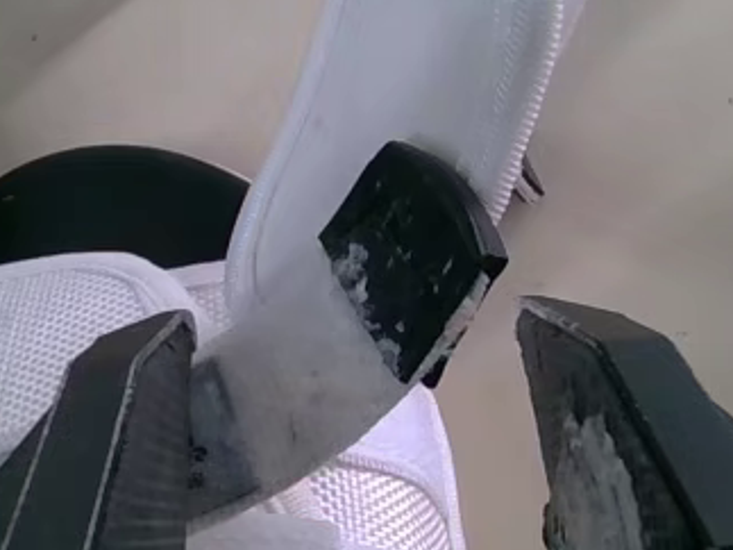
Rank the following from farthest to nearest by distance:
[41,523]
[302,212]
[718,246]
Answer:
[718,246], [302,212], [41,523]

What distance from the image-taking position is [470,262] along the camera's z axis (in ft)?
0.261

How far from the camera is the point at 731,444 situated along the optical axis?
7.2 centimetres

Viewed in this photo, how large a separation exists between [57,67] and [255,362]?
14.9 cm

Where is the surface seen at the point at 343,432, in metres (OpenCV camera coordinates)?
(-0.003, 0.017, 0.095)

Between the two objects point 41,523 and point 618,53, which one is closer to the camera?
point 41,523

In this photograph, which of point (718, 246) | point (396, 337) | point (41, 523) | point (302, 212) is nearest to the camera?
point (41, 523)

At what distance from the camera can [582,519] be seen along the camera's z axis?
85 mm

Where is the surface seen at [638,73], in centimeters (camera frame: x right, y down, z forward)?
(5.4, -4.0, 17.8)

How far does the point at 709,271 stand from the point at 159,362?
0.346ft

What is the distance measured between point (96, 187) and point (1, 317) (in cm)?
6.0

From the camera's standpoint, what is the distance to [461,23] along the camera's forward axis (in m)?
0.093

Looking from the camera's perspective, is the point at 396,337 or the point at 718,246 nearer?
the point at 396,337

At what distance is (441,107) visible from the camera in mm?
93

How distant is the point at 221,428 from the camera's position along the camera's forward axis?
106 millimetres

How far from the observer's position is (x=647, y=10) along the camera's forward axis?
18.3 cm

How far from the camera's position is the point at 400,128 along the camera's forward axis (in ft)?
0.322

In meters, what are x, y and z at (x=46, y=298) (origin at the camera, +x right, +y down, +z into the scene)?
(-0.052, 0.004, 0.139)

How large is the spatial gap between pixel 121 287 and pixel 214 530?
51 millimetres

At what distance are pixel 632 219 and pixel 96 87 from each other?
132 mm

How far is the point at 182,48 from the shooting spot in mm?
214

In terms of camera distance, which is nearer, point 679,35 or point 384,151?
point 384,151
